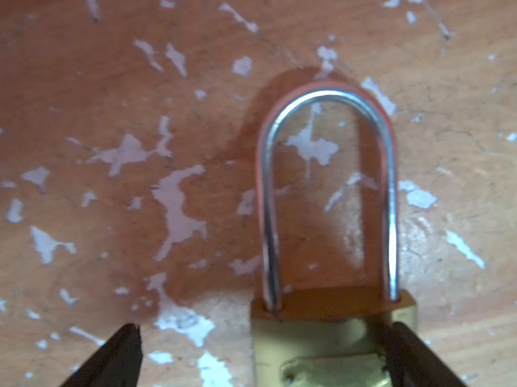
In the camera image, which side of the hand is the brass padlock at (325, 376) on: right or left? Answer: Right.
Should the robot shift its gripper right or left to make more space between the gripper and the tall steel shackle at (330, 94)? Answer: Left.
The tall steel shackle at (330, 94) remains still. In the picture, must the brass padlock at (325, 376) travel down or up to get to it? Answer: Up.
